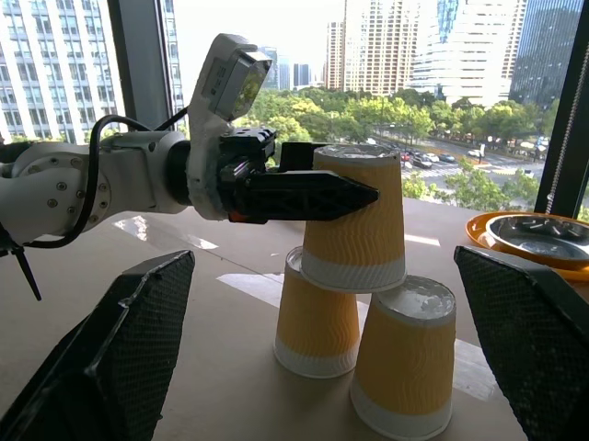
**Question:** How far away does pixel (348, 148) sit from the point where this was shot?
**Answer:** About 23.3cm.

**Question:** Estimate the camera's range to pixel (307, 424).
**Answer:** About 24.1cm.

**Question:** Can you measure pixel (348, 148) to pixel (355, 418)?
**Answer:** About 17.7cm.

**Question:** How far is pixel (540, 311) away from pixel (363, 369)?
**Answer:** About 19.5cm.

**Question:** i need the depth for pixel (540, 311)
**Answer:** About 6.8cm.

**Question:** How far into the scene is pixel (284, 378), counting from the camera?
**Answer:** About 27.9cm.

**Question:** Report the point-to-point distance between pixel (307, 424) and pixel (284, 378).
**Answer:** About 4.3cm.

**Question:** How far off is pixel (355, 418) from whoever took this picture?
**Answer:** About 24.3cm.

